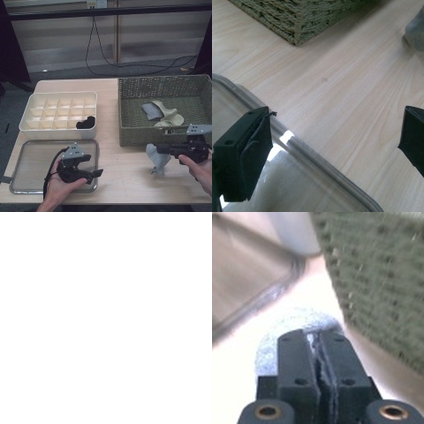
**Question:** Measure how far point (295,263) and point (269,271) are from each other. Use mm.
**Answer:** Roughly 32 mm in a straight line.

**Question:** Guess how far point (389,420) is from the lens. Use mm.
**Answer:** Estimated at 68 mm.

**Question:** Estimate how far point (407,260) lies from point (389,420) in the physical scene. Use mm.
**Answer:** ~114 mm

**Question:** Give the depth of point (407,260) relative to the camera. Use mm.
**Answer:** The depth is 167 mm.

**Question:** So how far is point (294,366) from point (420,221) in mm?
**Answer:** About 93 mm.

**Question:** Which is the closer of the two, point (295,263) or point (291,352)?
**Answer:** It looks like point (291,352) is nearer.

